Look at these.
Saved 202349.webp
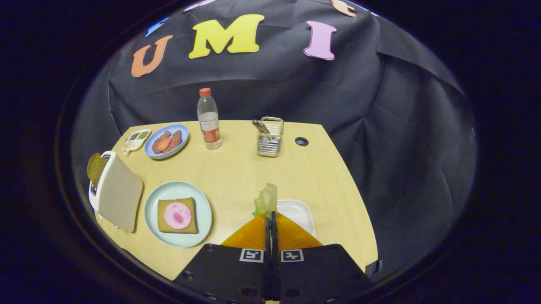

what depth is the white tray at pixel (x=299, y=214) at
30.3 centimetres

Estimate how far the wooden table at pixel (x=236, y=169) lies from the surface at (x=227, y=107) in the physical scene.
45.1 centimetres

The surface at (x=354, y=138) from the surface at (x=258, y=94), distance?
68.8 centimetres

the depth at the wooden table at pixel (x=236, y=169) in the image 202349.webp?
40.0 centimetres

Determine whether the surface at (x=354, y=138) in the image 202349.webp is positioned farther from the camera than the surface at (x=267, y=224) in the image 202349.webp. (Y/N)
Y

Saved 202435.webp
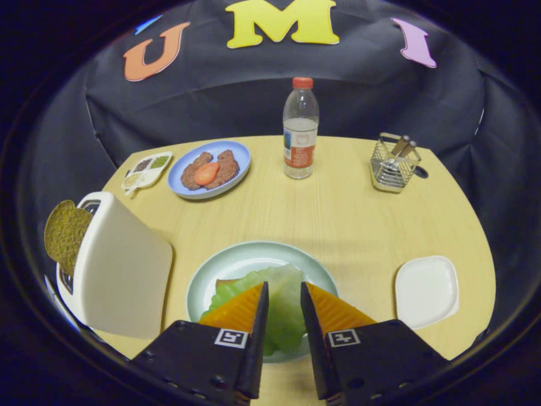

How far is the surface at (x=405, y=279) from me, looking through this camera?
20.1 centimetres

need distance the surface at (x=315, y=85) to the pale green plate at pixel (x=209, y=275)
65.3 centimetres

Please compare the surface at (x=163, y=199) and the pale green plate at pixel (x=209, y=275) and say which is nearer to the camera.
the pale green plate at pixel (x=209, y=275)

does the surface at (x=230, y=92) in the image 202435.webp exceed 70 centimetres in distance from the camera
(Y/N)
N

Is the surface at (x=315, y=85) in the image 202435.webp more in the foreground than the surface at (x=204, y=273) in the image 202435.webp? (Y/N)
N

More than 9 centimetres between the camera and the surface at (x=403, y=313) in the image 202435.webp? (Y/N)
Y

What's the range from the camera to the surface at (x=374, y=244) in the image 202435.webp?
26.4 centimetres

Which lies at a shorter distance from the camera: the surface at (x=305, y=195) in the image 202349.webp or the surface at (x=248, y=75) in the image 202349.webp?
the surface at (x=305, y=195) in the image 202349.webp

